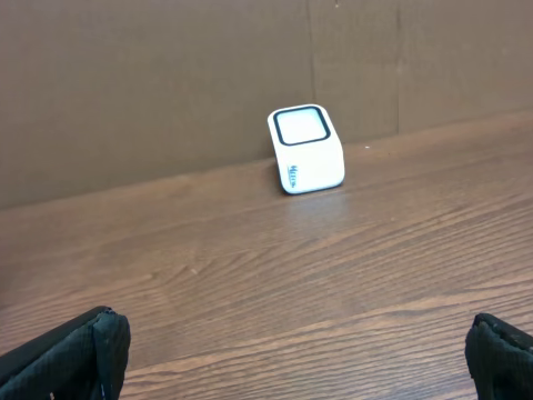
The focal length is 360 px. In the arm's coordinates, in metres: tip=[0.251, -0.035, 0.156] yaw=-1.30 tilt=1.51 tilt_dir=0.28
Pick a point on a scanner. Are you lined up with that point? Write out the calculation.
Scanner: pixel (305, 149)
Where the gripper would land, going straight down: below the picture
Offset right in the picture ≈ 0.004 m
Offset up in the picture ≈ 0.392 m
Picture right, in the arm's axes = (cos(yaw), sin(yaw)) = (cos(-1.30), sin(-1.30)) = (0.267, -0.964)
Picture up, in the arm's axes = (-sin(yaw), cos(yaw)) = (0.964, 0.267)
Move = offset right × picture right + offset up × picture up = 0.004 × (0.267, -0.964) + 0.392 × (0.964, 0.267) = (0.379, 0.101) m
New position = tip + move = (0.251, -0.035) + (0.379, 0.101) = (0.630, 0.066) m
Distance to move = √(0.379² + 0.101²) = 0.392 m
Lined up (within 0.02 m)? 0.392 ≥ 0.02, so no
